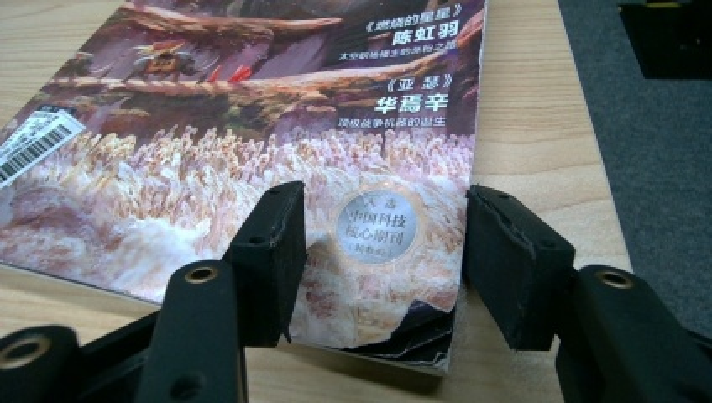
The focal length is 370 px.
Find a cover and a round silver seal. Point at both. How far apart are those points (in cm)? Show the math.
Cover: at (220, 98), depth ~ 14.6 cm
Round silver seal: at (376, 222), depth ~ 9.6 cm
Gap in the image plane ~ 7.6 cm
Depth gap = 14.6 - 9.6 = 5.0 cm
Straight-line distance = sqrt(gap in the image plane**2 + depth gap**2) = sqrt(7.6**2 + 5.0**2) = 9.1 cm
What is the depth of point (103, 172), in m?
0.127
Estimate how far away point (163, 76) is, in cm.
16.4
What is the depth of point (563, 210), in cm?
11.2
